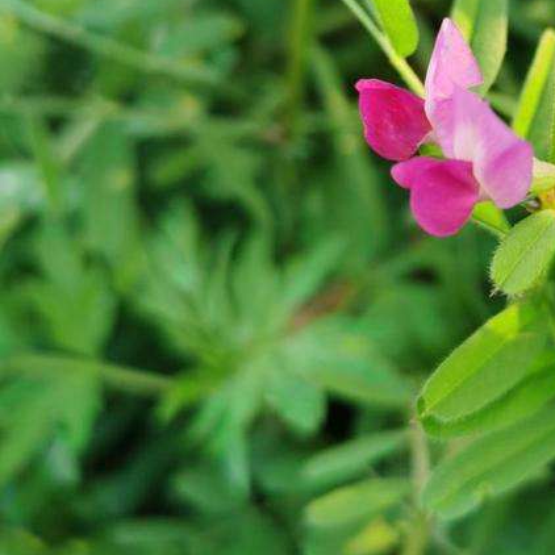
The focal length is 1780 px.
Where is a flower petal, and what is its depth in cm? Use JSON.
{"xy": [489, 149], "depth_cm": 16.6}
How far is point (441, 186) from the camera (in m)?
0.17
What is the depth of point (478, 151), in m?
0.17
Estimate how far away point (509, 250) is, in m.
0.17
